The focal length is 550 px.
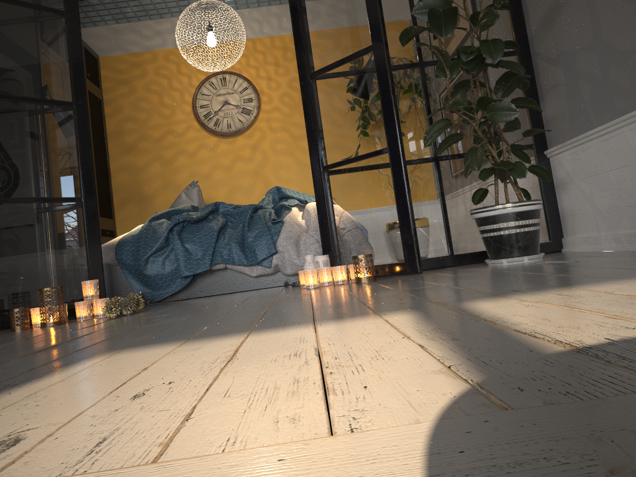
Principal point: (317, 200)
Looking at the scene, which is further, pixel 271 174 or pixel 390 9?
pixel 271 174

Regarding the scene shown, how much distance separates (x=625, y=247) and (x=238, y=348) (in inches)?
84.6

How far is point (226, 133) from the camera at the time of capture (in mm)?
5883

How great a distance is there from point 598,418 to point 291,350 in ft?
2.03

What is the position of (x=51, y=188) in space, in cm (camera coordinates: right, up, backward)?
(-145, 7, -299)

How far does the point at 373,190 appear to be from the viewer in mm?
2926

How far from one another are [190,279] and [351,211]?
118 centimetres

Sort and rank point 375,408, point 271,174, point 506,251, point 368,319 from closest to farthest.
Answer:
point 375,408 → point 368,319 → point 506,251 → point 271,174

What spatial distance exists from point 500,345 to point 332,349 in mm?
286

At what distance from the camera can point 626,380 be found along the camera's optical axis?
0.53 metres

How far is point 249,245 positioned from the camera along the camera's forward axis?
11.6 ft

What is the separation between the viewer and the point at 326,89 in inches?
124

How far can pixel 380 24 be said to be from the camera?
286 centimetres

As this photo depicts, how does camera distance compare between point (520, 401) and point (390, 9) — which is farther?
point (390, 9)

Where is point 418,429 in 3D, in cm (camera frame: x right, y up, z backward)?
(8, -19, -46)

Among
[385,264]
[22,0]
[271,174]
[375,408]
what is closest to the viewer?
[375,408]

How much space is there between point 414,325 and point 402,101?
7.73ft

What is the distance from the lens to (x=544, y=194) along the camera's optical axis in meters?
3.22

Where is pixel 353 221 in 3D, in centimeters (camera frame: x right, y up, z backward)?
(19, -11, -303)

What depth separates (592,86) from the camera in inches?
106

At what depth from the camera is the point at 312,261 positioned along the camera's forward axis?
3110 mm

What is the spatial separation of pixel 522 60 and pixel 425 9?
100 centimetres
